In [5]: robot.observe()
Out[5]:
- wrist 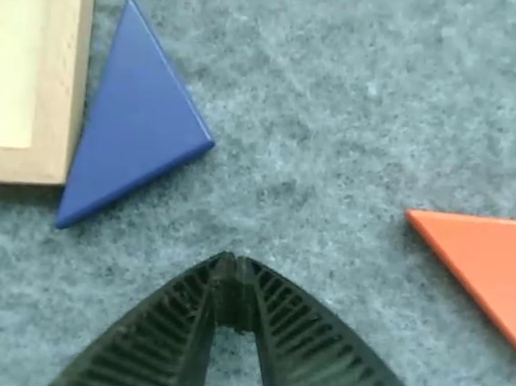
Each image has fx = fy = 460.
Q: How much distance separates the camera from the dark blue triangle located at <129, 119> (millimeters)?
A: 124mm
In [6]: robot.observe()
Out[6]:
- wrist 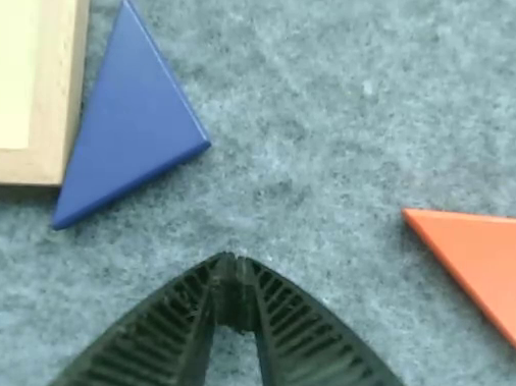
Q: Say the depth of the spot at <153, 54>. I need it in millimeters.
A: 125mm
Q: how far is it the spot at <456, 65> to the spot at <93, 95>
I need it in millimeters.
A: 104mm
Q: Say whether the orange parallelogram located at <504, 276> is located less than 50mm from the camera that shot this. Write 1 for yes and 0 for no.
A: 0
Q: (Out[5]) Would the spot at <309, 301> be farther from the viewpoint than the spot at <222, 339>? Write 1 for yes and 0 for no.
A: 0
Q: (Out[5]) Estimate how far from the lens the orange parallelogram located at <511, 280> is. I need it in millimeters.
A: 121mm
